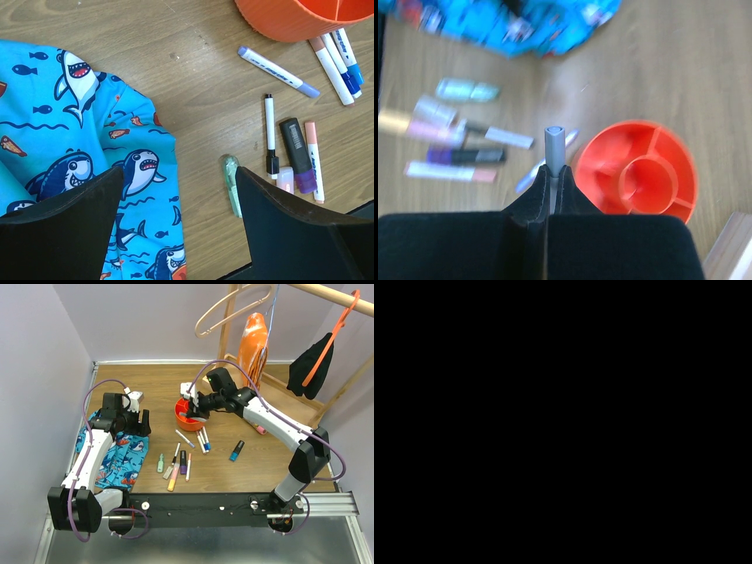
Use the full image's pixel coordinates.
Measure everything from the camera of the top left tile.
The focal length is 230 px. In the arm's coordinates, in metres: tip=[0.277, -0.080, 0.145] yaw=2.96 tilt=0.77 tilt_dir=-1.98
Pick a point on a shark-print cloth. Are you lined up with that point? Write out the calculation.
Shark-print cloth: pixel (58, 117)
Spot straight below the gripper: (163, 149)
Gap right in the picture ≈ -0.100 m
Gap up in the picture ≈ 0.034 m
Picture right, in the arm's axes = (cos(yaw), sin(yaw)) = (cos(2.96), sin(2.96)) = (-0.984, 0.181)
Picture up, in the arm's axes = (-sin(yaw), cos(yaw)) = (-0.181, -0.984)
Move = gap right × picture right + gap up × picture up = -0.100 × (-0.984, 0.181) + 0.034 × (-0.181, -0.984) = (0.092, -0.052) m
Target = tip + move = (0.277, -0.080) + (0.092, -0.052) = (0.369, -0.132) m
Length of the move = √(0.092² + (-0.052)²) = 0.106 m
Lined up (within 0.02 m)? 0.106 ≥ 0.02, so no
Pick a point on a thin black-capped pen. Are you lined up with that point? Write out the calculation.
Thin black-capped pen: pixel (269, 136)
Spot straight below the gripper: (163, 149)
Gap right in the picture ≈ 0.141 m
Gap up in the picture ≈ 0.008 m
Picture right, in the arm's axes = (cos(yaw), sin(yaw)) = (cos(2.96), sin(2.96)) = (-0.984, 0.181)
Picture up, in the arm's axes = (-sin(yaw), cos(yaw)) = (-0.181, -0.984)
Move = gap right × picture right + gap up × picture up = 0.141 × (-0.984, 0.181) + 0.008 × (-0.181, -0.984) = (-0.140, 0.018) m
Target = tip + move = (0.277, -0.080) + (-0.140, 0.018) = (0.137, -0.062) m
Length of the move = √((-0.140)² + 0.018²) = 0.141 m
Lined up (within 0.02 m)? 0.141 ≥ 0.02, so no
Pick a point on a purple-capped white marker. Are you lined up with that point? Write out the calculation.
Purple-capped white marker: pixel (278, 71)
Spot straight below the gripper: (163, 149)
Gap right in the picture ≈ 0.144 m
Gap up in the picture ≈ 0.089 m
Picture right, in the arm's axes = (cos(yaw), sin(yaw)) = (cos(2.96), sin(2.96)) = (-0.984, 0.181)
Picture up, in the arm's axes = (-sin(yaw), cos(yaw)) = (-0.181, -0.984)
Move = gap right × picture right + gap up × picture up = 0.144 × (-0.984, 0.181) + 0.089 × (-0.181, -0.984) = (-0.158, -0.062) m
Target = tip + move = (0.277, -0.080) + (-0.158, -0.062) = (0.119, -0.142) m
Length of the move = √((-0.158)² + (-0.062)²) = 0.170 m
Lined up (within 0.02 m)? 0.170 ≥ 0.02, so no
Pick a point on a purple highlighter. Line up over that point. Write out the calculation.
Purple highlighter: pixel (297, 155)
Spot straight below the gripper: (163, 149)
Gap right in the picture ≈ 0.179 m
Gap up in the picture ≈ -0.017 m
Picture right, in the arm's axes = (cos(yaw), sin(yaw)) = (cos(2.96), sin(2.96)) = (-0.984, 0.181)
Picture up, in the arm's axes = (-sin(yaw), cos(yaw)) = (-0.181, -0.984)
Move = gap right × picture right + gap up × picture up = 0.179 × (-0.984, 0.181) + (-0.017) × (-0.181, -0.984) = (-0.173, 0.049) m
Target = tip + move = (0.277, -0.080) + (-0.173, 0.049) = (0.104, -0.031) m
Length of the move = √((-0.173)² + 0.049²) = 0.180 m
Lined up before moving (within 0.02 m)? 0.180 ≥ 0.02, so no
